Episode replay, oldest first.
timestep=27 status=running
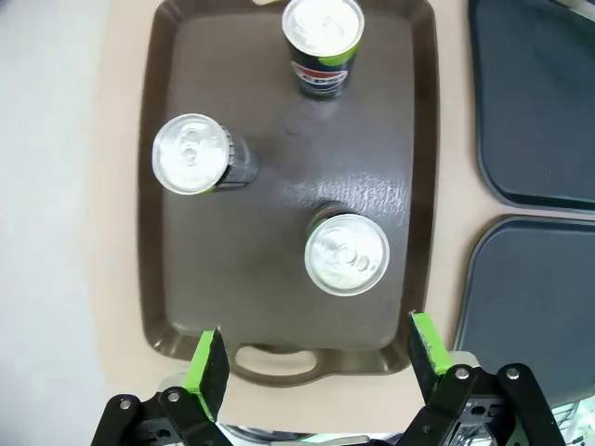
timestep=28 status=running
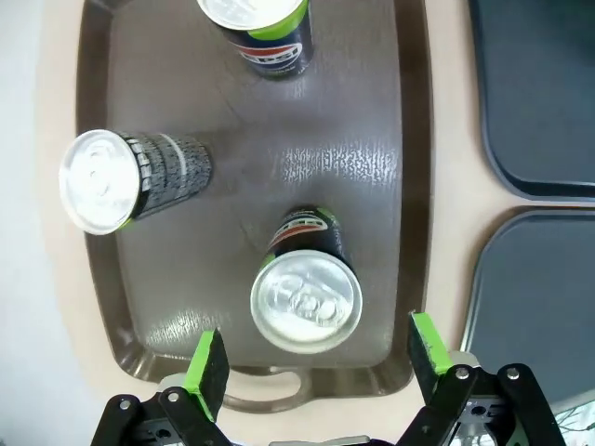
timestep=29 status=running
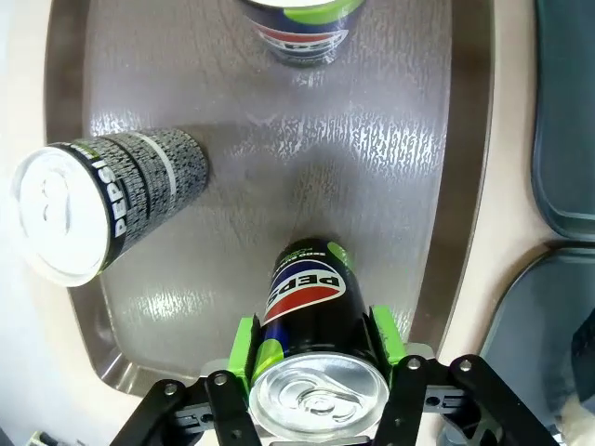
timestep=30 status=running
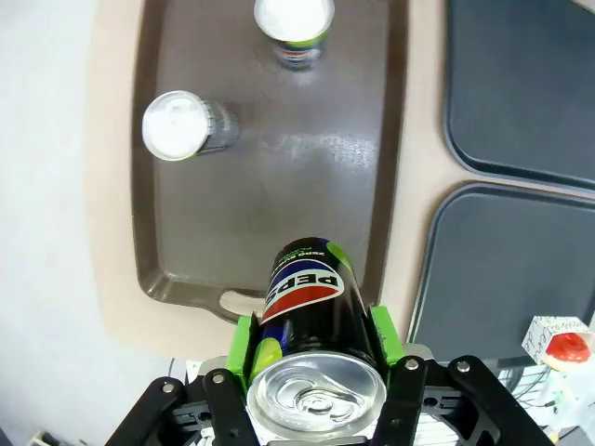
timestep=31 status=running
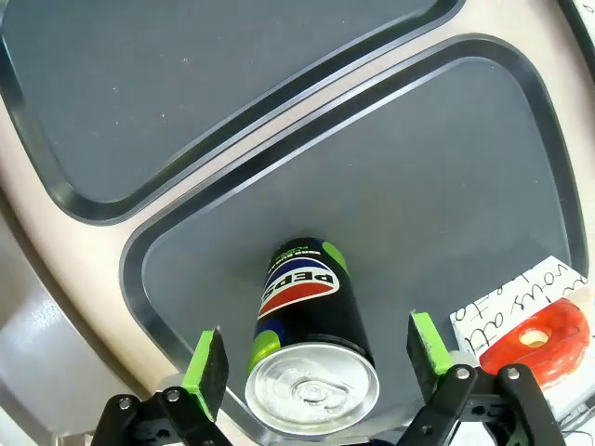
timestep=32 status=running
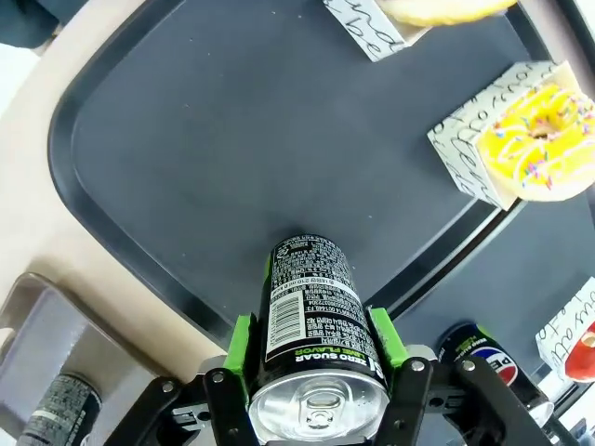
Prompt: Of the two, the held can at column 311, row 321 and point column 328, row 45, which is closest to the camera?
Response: the held can at column 311, row 321

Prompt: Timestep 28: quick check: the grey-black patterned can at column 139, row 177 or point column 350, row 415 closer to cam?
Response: the grey-black patterned can at column 139, row 177

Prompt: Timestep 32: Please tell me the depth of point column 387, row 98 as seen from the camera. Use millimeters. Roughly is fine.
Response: 196 millimetres

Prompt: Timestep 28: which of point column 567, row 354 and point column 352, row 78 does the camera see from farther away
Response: point column 567, row 354

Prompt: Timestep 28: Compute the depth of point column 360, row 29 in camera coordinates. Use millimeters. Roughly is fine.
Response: 221 millimetres

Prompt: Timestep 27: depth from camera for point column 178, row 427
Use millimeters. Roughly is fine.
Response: 78 millimetres

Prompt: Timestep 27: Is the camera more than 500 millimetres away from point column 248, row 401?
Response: no

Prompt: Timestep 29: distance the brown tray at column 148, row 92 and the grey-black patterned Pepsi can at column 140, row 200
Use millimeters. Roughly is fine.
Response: 112 millimetres

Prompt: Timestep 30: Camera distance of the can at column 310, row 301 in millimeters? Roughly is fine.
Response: 128 millimetres

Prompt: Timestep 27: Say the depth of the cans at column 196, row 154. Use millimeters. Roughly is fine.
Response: 199 millimetres

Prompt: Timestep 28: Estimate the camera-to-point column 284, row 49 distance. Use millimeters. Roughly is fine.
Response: 161 millimetres

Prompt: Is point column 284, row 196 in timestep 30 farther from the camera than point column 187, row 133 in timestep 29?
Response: yes

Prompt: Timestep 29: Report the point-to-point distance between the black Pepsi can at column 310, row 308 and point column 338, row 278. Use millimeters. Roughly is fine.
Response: 34 millimetres

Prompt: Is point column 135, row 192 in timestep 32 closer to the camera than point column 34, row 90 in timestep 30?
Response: yes

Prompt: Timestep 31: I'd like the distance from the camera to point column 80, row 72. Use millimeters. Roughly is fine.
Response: 177 millimetres

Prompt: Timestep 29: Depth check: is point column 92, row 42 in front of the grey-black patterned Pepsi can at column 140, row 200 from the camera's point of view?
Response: no

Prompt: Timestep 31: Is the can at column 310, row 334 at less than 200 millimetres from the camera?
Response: yes

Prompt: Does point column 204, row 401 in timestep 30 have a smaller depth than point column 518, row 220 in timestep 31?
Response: yes

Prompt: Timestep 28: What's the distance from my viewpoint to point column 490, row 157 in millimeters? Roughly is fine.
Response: 239 millimetres

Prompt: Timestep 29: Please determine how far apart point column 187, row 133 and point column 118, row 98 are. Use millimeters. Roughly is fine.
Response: 58 millimetres

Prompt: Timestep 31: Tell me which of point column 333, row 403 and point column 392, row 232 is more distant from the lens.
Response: point column 392, row 232

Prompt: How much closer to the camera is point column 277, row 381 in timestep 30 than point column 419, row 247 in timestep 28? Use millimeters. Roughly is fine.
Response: 149 millimetres

